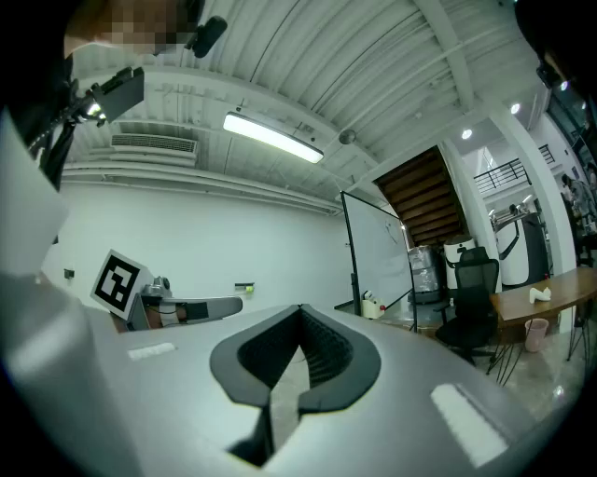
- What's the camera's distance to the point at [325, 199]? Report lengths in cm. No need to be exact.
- About 306 cm.
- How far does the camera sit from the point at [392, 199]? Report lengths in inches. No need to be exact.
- About 101 in.
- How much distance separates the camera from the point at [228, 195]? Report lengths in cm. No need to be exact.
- About 217 cm.
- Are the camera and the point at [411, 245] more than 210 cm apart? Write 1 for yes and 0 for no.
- 1
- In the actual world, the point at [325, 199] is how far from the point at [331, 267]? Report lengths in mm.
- About 1546 mm.
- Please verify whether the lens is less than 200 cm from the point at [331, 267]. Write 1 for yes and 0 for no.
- 0
